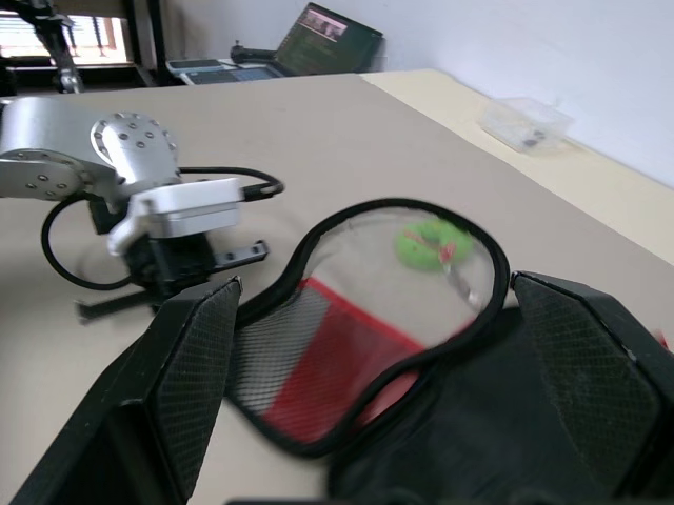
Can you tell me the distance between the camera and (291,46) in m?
1.114

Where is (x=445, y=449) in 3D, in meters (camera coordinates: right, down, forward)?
(0.067, 0.120, 0.252)

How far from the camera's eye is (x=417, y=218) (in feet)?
1.409

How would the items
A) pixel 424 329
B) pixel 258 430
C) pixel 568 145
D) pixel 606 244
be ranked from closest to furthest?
pixel 258 430 → pixel 424 329 → pixel 606 244 → pixel 568 145

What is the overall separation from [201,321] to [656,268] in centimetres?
51.4

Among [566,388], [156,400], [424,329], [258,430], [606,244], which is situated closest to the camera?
[156,400]

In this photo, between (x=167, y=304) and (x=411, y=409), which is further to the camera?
(x=411, y=409)

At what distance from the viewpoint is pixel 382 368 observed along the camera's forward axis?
0.290 meters

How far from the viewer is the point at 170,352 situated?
0.066 m

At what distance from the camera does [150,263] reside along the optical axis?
0.918 feet

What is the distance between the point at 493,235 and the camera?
43.0 cm

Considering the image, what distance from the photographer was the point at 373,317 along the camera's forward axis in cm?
32.7

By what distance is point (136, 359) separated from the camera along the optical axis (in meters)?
0.065

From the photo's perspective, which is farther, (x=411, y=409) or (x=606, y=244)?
(x=606, y=244)

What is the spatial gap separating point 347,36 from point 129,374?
1076 millimetres

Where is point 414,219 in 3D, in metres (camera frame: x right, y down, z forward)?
(0.081, -0.035, 0.428)

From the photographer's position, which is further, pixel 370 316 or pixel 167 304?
pixel 370 316

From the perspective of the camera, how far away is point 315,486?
23.0cm

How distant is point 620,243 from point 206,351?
51.7cm

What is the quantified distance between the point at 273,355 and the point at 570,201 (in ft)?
1.437

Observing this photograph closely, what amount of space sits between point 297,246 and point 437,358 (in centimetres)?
15.7

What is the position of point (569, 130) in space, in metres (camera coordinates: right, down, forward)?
(0.378, -0.199, 0.670)

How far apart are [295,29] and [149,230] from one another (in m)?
1.044
